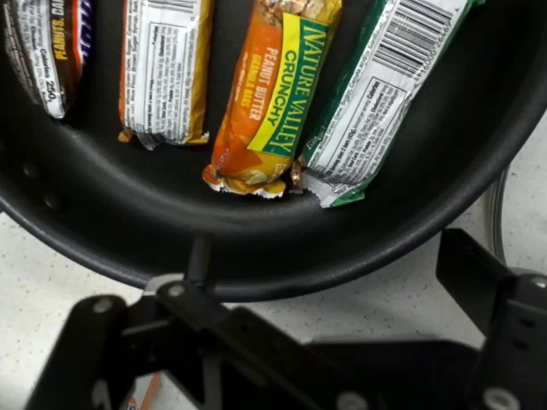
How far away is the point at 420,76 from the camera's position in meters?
0.199

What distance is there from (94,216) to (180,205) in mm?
49

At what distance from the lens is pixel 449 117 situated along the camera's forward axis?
21.7cm

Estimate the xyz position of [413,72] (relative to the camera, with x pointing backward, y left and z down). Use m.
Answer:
(-0.198, -0.065, -0.062)

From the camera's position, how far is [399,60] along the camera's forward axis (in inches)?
7.72

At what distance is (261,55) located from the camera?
0.638 ft

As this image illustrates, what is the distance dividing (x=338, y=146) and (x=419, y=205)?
1.90 inches

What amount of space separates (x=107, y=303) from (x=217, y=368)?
0.034 metres

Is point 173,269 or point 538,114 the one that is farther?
point 173,269

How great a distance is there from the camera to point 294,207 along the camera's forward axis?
246 mm

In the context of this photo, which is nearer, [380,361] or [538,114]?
[380,361]

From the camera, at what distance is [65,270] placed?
0.902 ft

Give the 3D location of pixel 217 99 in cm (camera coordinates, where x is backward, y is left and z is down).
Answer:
(-22.8, 3.1, -5.8)

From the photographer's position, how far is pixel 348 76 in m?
0.205

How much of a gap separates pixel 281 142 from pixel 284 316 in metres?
0.131

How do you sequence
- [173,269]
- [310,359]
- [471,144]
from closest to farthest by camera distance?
1. [310,359]
2. [471,144]
3. [173,269]

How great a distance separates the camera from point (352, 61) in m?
0.203

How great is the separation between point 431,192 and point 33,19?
206 mm

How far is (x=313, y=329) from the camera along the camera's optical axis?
11.42 inches

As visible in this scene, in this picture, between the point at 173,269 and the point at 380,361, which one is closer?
the point at 380,361

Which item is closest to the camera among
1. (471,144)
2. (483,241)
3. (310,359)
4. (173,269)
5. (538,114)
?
(310,359)

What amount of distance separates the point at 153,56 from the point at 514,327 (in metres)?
0.180

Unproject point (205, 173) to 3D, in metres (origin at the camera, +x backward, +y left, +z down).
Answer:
(-0.225, 0.037, -0.017)
